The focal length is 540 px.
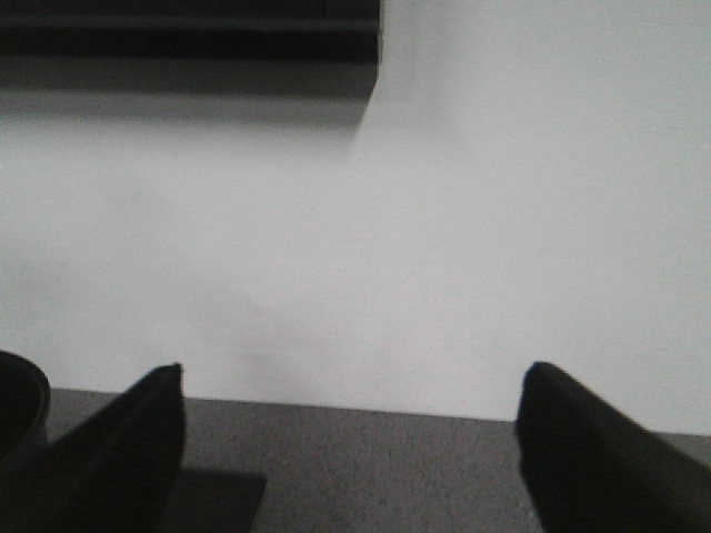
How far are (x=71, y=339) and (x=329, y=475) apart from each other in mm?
281

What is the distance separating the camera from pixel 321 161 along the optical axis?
45.9 cm

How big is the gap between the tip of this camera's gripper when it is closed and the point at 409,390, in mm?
419

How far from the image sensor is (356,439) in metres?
0.477

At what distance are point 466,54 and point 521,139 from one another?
0.268 ft

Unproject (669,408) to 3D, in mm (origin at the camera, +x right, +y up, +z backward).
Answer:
(293, -145, -519)

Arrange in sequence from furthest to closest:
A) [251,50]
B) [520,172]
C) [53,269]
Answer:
[53,269], [520,172], [251,50]

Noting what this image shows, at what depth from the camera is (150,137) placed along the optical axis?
45.9 centimetres

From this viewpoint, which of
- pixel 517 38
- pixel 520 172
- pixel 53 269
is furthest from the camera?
pixel 53 269

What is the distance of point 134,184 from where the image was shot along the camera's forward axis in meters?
0.472

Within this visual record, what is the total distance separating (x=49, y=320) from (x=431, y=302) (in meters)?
0.359

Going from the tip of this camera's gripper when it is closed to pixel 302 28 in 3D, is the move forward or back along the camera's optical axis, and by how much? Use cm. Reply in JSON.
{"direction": "forward", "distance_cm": 24.6}

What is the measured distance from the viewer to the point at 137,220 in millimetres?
482

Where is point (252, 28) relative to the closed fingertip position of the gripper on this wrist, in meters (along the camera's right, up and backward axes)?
(-0.072, 0.183, -0.249)

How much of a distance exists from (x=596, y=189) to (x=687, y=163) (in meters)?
0.074

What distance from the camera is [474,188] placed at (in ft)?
1.515

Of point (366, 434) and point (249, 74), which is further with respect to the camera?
point (366, 434)

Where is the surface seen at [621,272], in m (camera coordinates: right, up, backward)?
(0.230, -0.016, -0.482)

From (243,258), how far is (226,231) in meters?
0.028

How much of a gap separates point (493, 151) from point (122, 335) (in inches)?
14.91

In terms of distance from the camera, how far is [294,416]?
50.4 cm

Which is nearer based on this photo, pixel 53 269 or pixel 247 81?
pixel 247 81

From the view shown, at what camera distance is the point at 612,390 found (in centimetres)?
51.6

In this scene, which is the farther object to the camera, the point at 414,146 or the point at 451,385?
the point at 451,385

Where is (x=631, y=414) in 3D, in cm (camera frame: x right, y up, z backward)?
(25.8, -15.2, -52.2)

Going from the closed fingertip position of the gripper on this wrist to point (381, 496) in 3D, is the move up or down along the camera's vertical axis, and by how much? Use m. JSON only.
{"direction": "down", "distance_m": 0.152}

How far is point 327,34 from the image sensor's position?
1.192 feet
